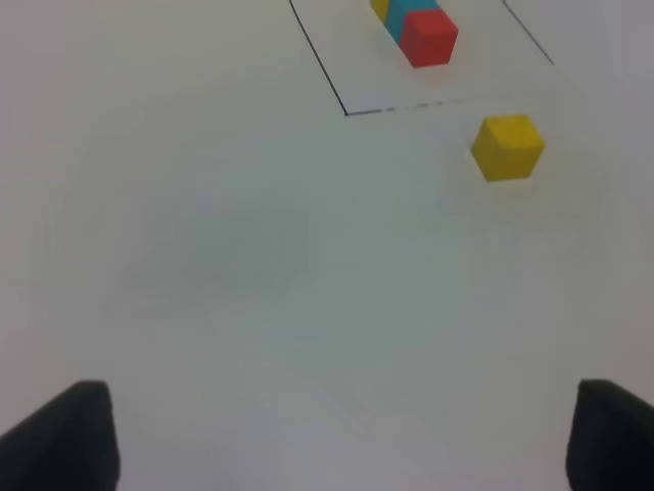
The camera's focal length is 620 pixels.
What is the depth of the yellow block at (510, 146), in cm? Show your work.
Physical size ≈ 5.9 cm
Edges: (471, 150), (543, 144)
Size in the image = √((543 - 471)² + (150 - 144)²) = 72 px
Distance from the camera = focal length · physical size / size in the image = 620 · 5.9 / 72 = 50.8 cm
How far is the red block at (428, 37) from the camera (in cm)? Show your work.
Physical size ≈ 5.6 cm
Edges: (400, 40), (456, 36)
Size in the image = √((456 - 400)² + (40 - 36)²) = 56 px
Distance from the camera = focal length · physical size / size in the image = 620 · 5.6 / 56 = 62.0 cm
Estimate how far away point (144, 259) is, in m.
0.436
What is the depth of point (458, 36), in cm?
64.4
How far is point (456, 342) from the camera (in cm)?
41.4
